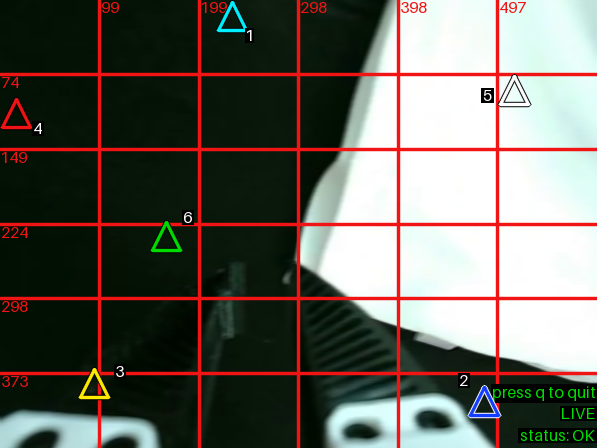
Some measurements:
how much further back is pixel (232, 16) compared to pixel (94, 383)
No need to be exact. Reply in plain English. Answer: It's 6 cm deeper.
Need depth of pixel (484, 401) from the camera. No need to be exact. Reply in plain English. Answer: Looks like 19 cm.
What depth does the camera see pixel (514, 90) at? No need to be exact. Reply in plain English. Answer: Maybe 16 cm.
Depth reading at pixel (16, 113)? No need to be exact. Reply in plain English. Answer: Around 15 cm.
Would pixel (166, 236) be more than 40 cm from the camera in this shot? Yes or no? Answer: no
